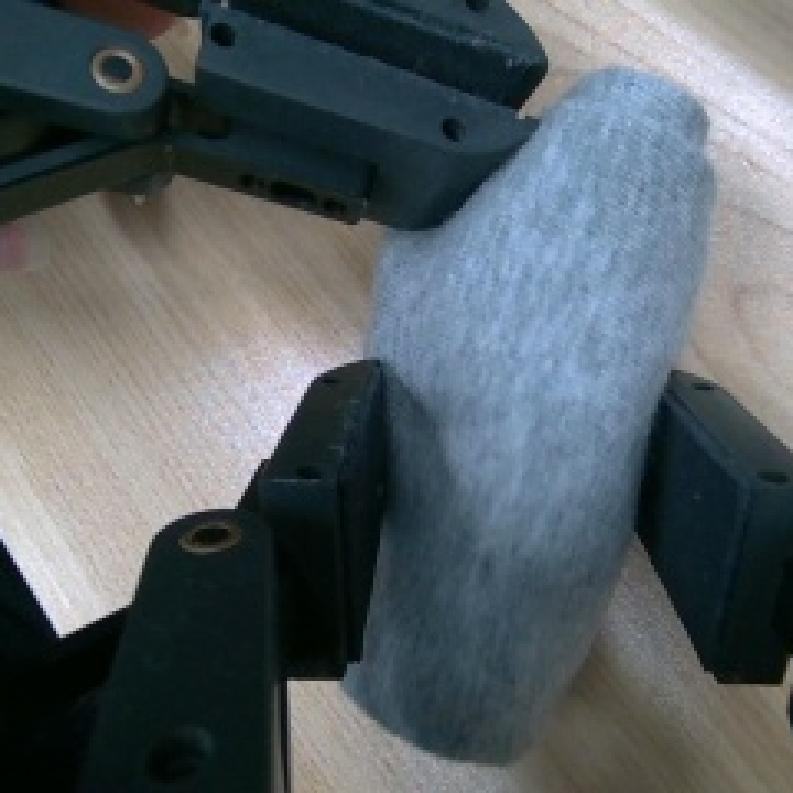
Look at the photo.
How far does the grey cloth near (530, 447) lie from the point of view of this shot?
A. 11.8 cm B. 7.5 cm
B.
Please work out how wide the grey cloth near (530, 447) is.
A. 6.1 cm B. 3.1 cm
B.
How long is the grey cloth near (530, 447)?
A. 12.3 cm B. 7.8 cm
B.
